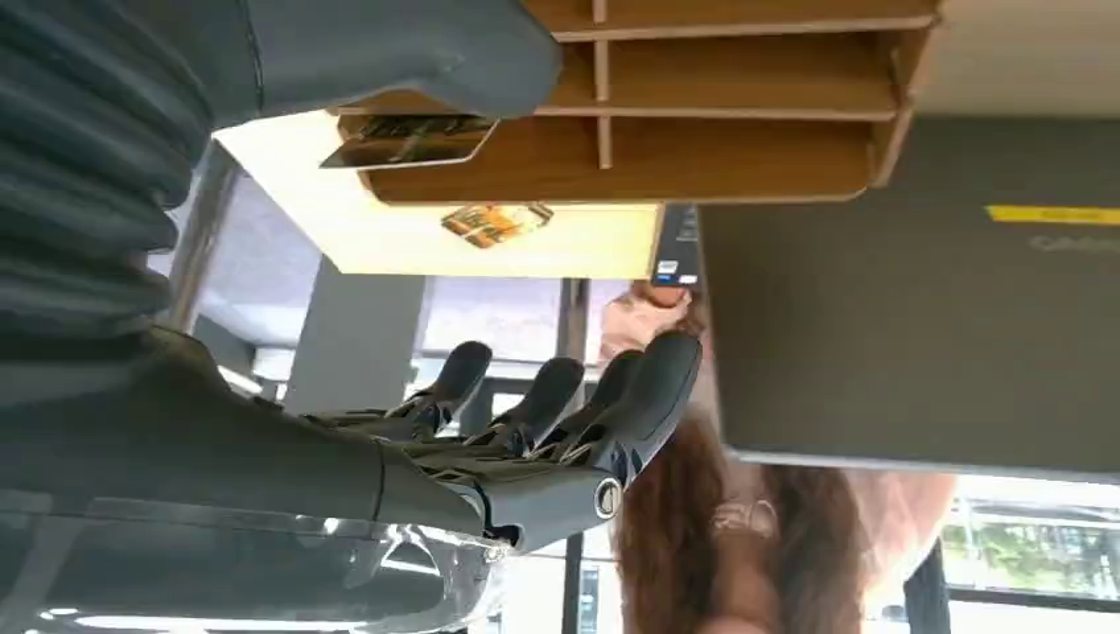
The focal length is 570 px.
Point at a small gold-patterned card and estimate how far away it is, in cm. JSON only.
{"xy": [495, 219], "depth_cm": 50.4}
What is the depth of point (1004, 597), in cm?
305.8
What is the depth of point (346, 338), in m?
1.04
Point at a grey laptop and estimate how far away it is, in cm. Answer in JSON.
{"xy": [898, 292], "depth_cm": 23.7}
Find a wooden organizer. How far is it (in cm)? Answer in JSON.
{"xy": [740, 93], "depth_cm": 19.9}
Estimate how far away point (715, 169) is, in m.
0.22
